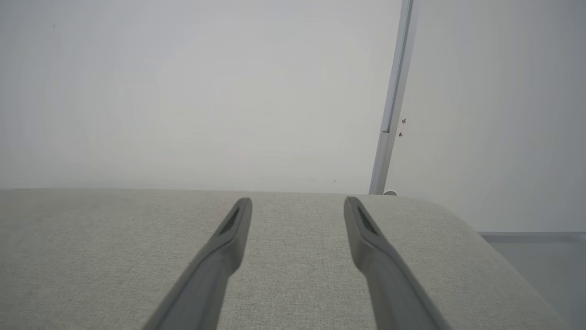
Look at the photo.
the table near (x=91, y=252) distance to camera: 12 inches
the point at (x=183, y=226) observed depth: 14 inches
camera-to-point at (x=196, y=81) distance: 21 inches
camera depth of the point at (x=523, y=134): 25 inches
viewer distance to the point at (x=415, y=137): 25 inches
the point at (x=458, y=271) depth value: 12 inches
